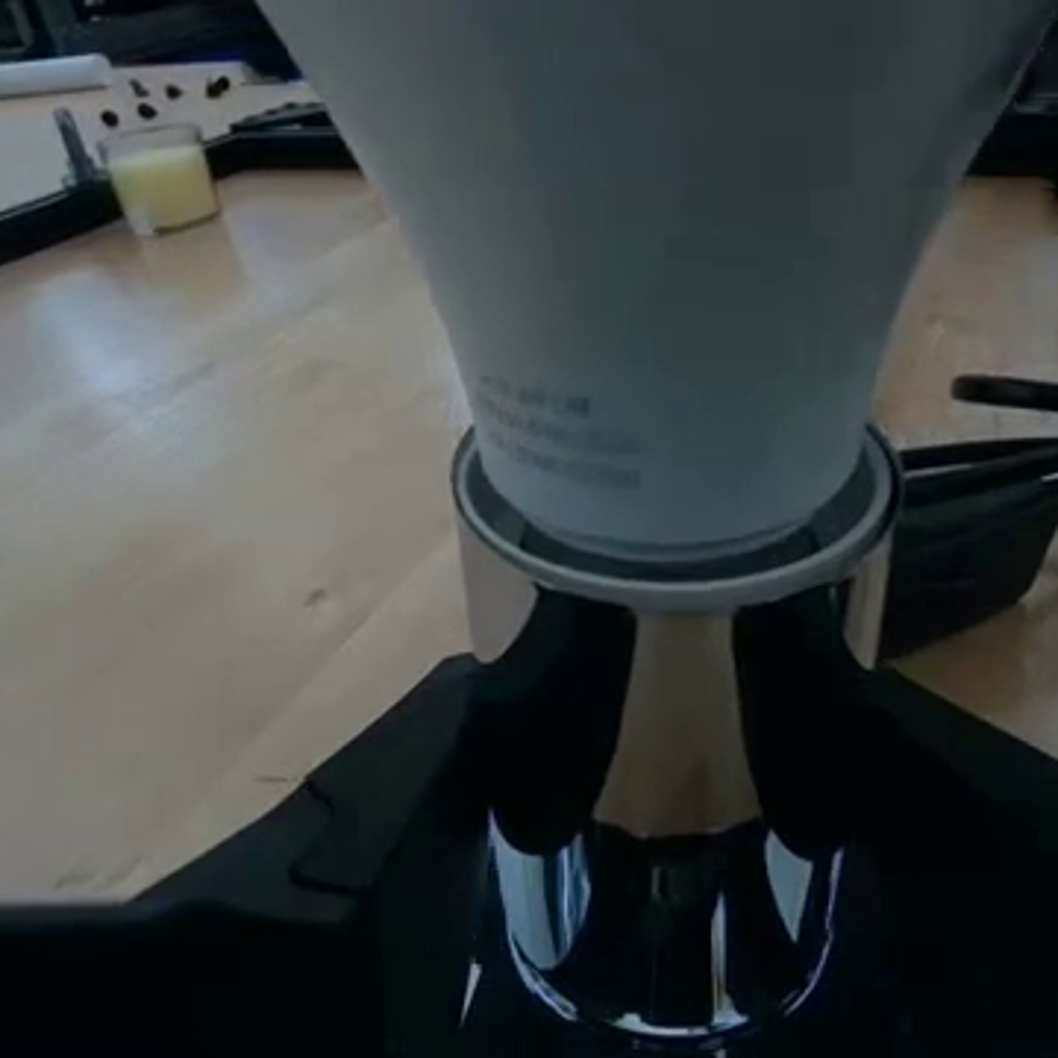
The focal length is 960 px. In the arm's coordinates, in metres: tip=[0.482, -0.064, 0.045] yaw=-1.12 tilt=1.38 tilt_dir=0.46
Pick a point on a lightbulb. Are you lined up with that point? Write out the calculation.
Lightbulb: pixel (656, 265)
Spot straight below the gripper: (664, 942)
Error right in the image: about -0.003 m
Error up in the image: about -0.027 m (measured in the arm's xy plane; from this camera angle, the point appears above the landing spot)
Image right, in the arm's axes = (cos(yaw), sin(yaw)) = (cos(-1.12), sin(-1.12)) = (0.436, -0.900)
Image up, in the arm's axes = (-sin(yaw), cos(yaw)) = (0.900, 0.436)
Move = error right * image right + error up * image up = -0.003 * (0.436, -0.900) + (-0.027) * (0.900, 0.436) = (-0.026, -0.009) m
New position = tip + move = (0.482, -0.064) + (-0.026, -0.009) = (0.456, -0.073) m
Distance to move = sqrt((-0.026)^2 + (-0.009)^2) = 0.028 m
Lined up (within 0.02 m)? 0.028 >= 0.02, so no
